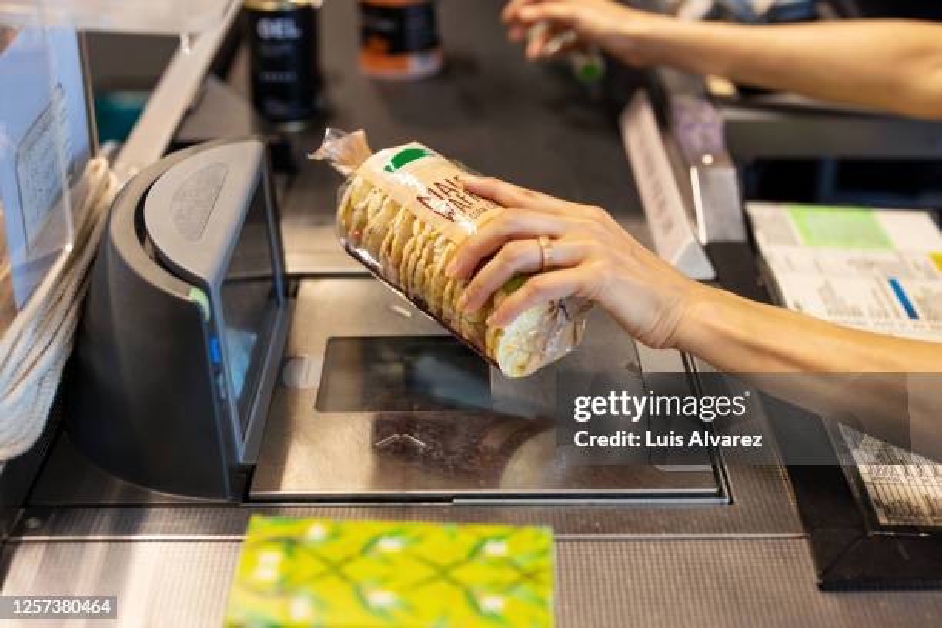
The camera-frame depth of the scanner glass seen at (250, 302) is 114.2 cm.
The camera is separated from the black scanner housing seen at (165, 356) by 100.5 cm.
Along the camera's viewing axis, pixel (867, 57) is 142.7 cm out.
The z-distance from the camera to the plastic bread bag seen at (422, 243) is 105.7 cm.
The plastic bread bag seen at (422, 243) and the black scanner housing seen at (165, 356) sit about 17.3 cm from each other.
